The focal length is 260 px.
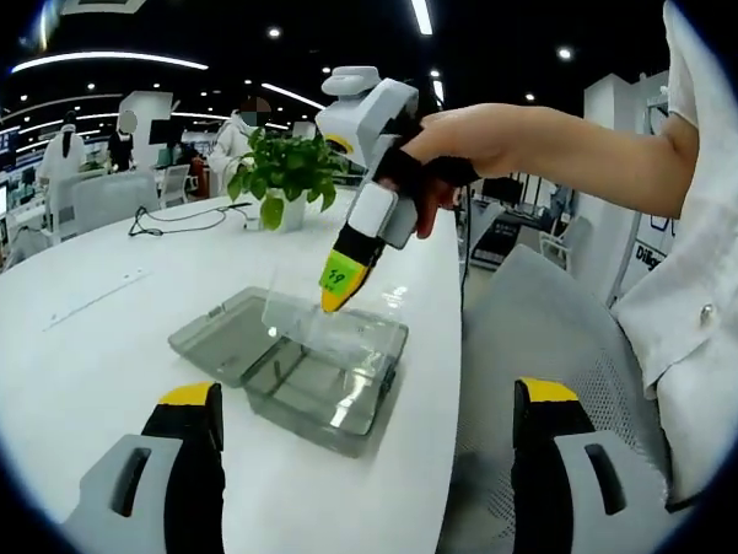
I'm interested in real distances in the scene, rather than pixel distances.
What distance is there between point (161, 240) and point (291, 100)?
5.39 m

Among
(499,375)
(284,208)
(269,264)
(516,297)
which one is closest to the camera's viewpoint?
(499,375)

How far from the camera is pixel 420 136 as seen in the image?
0.15 metres

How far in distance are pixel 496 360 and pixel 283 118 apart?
614.8 cm

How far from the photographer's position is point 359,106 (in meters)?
0.16

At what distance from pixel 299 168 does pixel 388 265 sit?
13.91 inches

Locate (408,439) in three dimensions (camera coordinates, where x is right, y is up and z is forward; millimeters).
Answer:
(37, -151, 206)

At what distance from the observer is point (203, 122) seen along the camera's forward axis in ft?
12.47

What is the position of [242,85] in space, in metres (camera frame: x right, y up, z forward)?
(-2.502, 3.790, 3.630)

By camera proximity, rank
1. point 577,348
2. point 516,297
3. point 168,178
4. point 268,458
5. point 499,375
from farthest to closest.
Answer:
1. point 168,178
2. point 516,297
3. point 499,375
4. point 577,348
5. point 268,458

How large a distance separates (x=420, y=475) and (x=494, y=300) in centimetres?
28.8

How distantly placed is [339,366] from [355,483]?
14.2 centimetres

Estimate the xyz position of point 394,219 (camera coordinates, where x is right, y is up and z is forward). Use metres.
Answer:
(0.017, 0.039, 0.171)

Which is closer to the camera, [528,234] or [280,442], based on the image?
[280,442]

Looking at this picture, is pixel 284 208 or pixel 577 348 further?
pixel 284 208

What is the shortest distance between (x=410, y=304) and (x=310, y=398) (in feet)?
0.86

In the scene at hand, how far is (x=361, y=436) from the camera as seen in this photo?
0.16 metres

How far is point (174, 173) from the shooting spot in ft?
6.82

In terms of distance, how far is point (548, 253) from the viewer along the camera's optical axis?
6.860ft

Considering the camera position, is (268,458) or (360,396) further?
(360,396)

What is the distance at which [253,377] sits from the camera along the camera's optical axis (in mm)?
204

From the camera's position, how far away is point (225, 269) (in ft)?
1.50

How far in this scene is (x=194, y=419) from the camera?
61 millimetres
